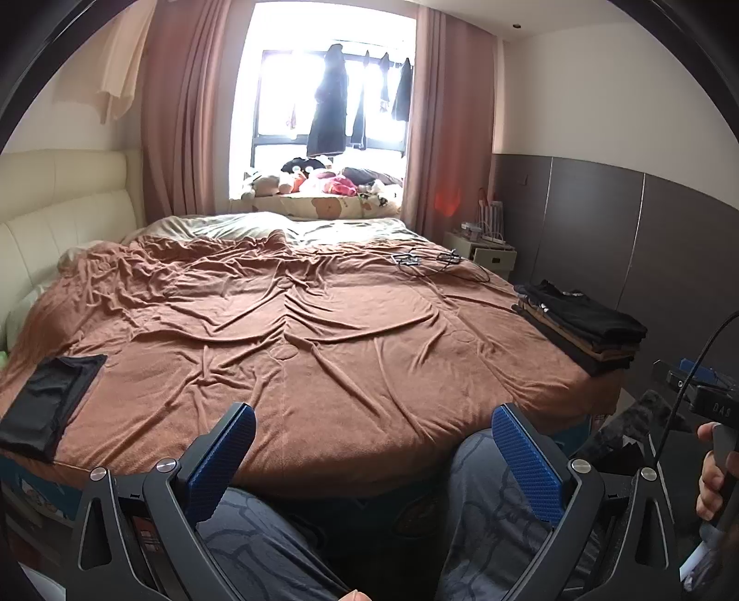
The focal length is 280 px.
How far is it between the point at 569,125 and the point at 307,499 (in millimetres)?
2204

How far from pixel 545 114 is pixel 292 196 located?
190.3 centimetres

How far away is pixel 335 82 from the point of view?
5.632ft

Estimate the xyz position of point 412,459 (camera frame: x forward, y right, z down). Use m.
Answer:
(0.335, 0.054, 0.181)

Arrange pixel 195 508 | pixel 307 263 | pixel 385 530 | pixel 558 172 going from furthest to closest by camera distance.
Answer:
1. pixel 558 172
2. pixel 307 263
3. pixel 385 530
4. pixel 195 508

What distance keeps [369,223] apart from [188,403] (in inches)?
61.59

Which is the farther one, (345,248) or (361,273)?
(345,248)

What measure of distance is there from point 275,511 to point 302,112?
2687 millimetres

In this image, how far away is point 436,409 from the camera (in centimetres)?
39.5

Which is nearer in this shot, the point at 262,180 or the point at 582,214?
the point at 582,214

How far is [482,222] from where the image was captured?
1.928m

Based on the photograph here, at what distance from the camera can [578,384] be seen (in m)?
0.459

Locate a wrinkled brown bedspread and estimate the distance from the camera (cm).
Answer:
[300,333], 57.1 cm

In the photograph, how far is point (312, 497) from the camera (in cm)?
30.7

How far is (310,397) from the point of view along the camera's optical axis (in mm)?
402

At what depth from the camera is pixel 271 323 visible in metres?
0.603

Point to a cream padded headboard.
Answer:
(51,217)

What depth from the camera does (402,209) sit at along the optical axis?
1908mm

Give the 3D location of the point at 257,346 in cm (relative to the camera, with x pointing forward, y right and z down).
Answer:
(50.5, -21.6, 4.7)
